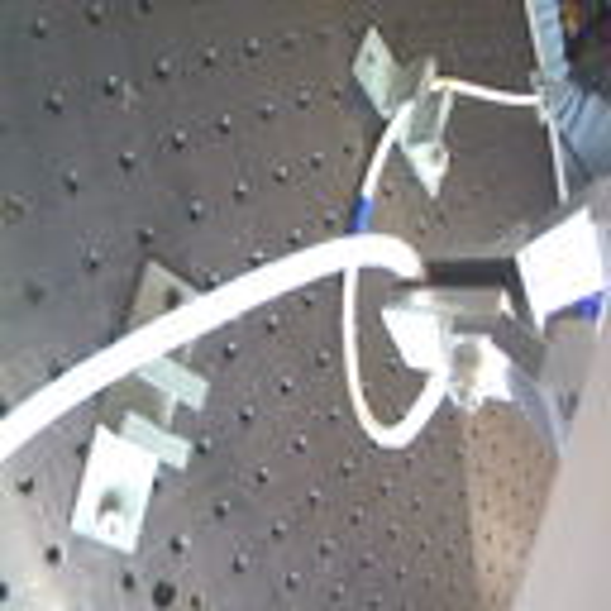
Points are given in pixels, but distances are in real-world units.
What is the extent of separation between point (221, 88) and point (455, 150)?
0.188m

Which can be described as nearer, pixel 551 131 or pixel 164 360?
pixel 164 360

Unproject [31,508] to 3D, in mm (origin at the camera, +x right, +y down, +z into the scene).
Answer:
(-104, 57, 172)

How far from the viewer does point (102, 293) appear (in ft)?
0.628

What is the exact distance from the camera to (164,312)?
20.7 centimetres

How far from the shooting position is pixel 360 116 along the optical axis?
28.3 cm

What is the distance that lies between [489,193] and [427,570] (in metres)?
0.215

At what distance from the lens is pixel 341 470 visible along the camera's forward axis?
0.918 feet

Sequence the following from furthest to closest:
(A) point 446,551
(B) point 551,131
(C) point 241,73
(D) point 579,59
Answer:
(D) point 579,59 → (B) point 551,131 → (A) point 446,551 → (C) point 241,73

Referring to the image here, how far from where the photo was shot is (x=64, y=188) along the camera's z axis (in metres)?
0.181

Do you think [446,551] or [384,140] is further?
[446,551]

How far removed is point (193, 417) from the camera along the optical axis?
21.8 cm

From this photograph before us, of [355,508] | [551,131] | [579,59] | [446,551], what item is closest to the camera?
[355,508]

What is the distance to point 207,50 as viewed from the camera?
220mm

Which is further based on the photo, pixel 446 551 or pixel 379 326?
pixel 446 551

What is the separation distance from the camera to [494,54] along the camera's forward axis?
0.384m

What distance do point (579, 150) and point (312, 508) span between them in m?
0.572

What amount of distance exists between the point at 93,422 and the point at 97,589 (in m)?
0.053

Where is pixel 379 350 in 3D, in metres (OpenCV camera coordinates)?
(0.045, 0.018, 0.292)

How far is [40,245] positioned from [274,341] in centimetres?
11.4

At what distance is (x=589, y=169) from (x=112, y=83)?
2.056ft

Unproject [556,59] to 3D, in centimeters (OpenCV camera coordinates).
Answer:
(29.9, -22.1, 52.5)

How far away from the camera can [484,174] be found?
0.367m
